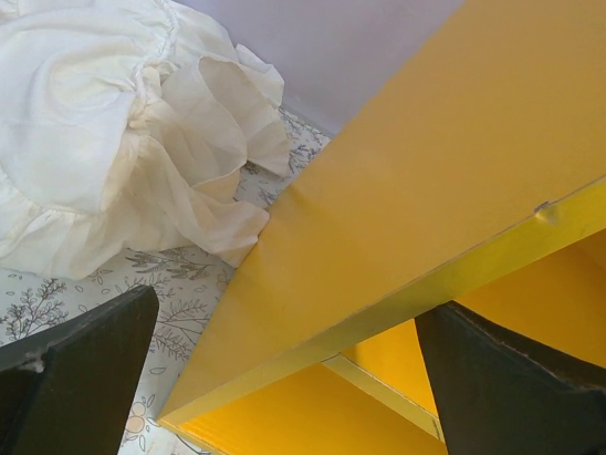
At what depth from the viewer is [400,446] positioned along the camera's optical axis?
0.38 m

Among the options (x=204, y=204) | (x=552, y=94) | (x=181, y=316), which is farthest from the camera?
(x=204, y=204)

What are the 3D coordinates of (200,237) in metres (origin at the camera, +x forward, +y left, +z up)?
(0.351, 0.084, -0.008)

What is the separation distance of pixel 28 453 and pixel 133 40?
1.110 ft

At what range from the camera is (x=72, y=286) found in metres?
0.30

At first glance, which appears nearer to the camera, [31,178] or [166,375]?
[31,178]

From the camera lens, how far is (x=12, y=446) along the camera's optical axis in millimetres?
74

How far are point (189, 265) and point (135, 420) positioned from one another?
12.9 cm

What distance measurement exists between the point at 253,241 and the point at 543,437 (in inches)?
12.37

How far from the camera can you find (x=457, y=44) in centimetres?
23.1

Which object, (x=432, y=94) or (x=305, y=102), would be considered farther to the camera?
(x=305, y=102)

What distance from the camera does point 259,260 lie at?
0.33 m

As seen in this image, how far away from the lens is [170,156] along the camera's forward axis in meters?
0.35

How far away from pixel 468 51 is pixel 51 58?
9.98 inches

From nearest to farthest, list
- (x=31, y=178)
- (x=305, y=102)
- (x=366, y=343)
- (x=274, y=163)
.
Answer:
1. (x=366, y=343)
2. (x=31, y=178)
3. (x=274, y=163)
4. (x=305, y=102)

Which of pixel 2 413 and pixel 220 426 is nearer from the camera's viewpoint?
pixel 2 413

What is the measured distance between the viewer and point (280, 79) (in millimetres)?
516

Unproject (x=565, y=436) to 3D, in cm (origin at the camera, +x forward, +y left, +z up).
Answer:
(6.8, -4.2, -3.3)

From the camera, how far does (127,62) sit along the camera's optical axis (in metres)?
0.33

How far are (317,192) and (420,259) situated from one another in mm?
177

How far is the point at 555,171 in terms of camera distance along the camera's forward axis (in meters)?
0.10

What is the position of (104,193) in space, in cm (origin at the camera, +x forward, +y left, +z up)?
(26.5, 12.4, 2.1)

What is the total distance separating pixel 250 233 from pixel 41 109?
0.603ft
